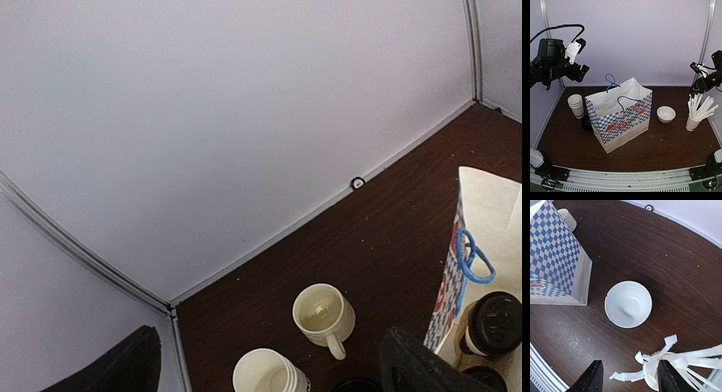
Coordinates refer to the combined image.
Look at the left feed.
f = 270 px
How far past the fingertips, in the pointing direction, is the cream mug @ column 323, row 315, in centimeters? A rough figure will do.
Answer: 30 centimeters
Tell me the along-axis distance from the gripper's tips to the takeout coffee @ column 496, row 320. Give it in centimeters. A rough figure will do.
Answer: 10 centimeters
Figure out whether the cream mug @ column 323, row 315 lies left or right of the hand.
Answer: Right
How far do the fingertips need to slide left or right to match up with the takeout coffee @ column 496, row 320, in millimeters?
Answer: Right 288 millimeters
